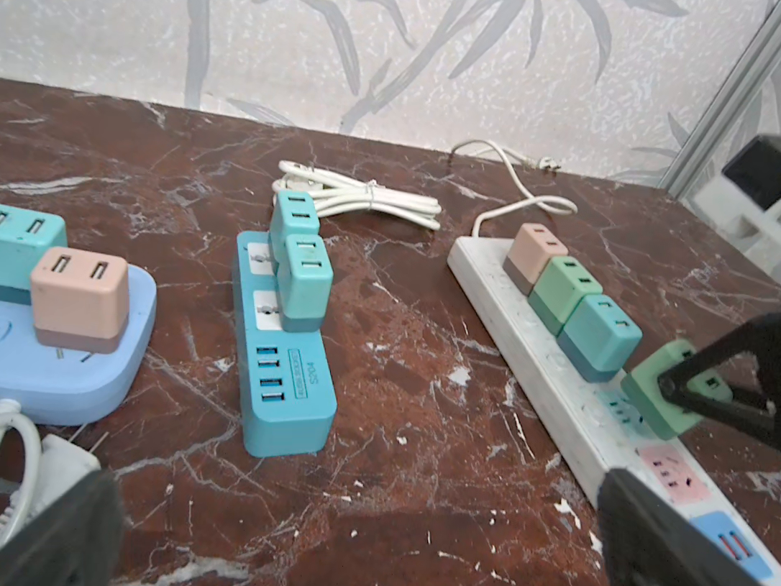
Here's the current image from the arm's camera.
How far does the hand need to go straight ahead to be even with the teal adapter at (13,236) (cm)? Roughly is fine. 16 cm.
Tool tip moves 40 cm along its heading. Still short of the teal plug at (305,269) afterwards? No.
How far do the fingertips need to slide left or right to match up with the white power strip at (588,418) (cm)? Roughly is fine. Right 16 cm.
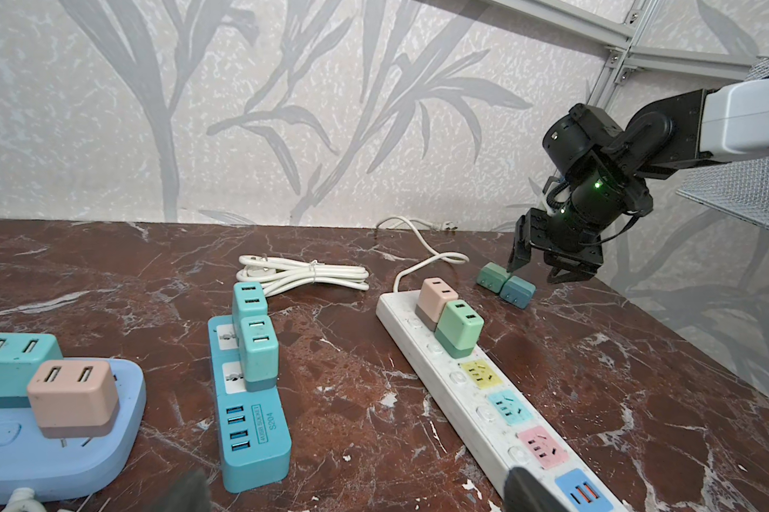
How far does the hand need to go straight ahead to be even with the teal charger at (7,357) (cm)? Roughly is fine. 13 cm.
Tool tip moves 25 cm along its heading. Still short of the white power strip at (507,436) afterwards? No.
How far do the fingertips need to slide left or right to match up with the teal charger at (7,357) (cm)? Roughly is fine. Left 23 cm.
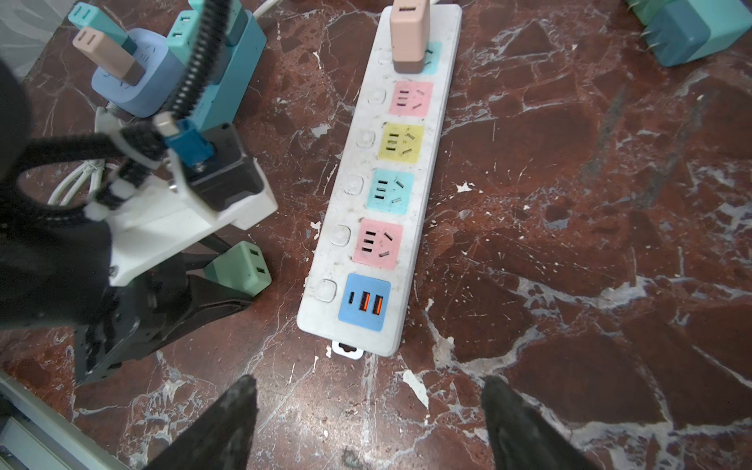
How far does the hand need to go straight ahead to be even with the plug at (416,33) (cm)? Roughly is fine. 19 cm.
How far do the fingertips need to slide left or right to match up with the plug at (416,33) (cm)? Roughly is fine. Right 4 cm.
